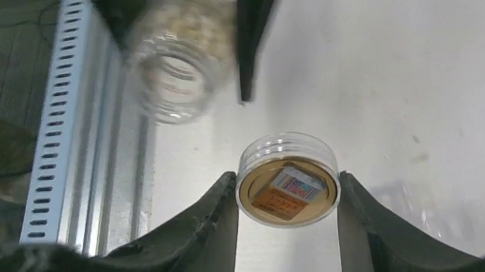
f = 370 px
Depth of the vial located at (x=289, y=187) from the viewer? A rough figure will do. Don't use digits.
Fourteen centimetres
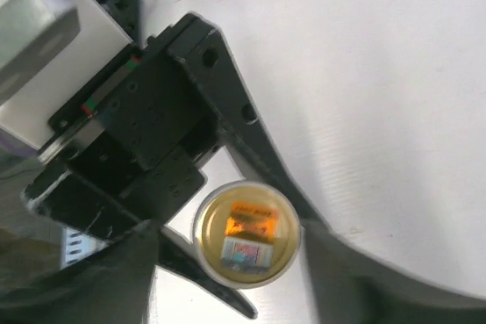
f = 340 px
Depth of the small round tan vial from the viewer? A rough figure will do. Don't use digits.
Thirteen centimetres
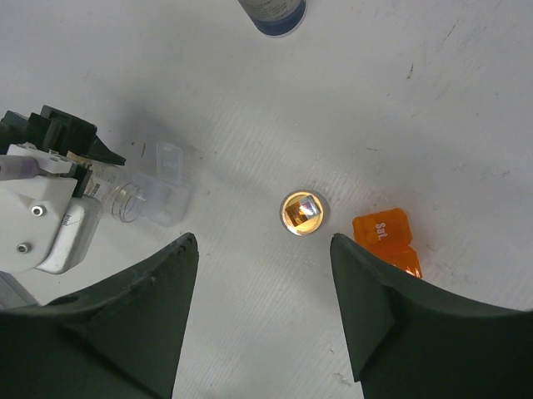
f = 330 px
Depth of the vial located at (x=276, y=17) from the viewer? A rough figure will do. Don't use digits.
Twenty-six centimetres
